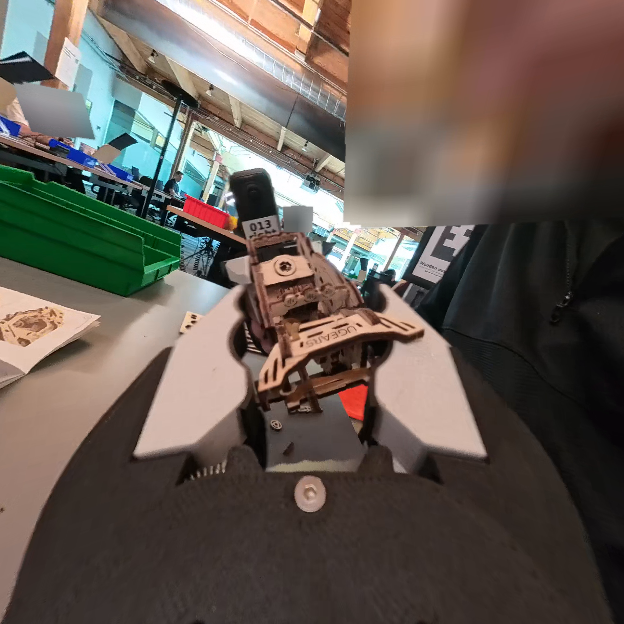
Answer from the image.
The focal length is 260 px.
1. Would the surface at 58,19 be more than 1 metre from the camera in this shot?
Yes
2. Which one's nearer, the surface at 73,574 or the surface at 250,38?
The surface at 73,574
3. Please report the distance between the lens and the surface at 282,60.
3.23 metres
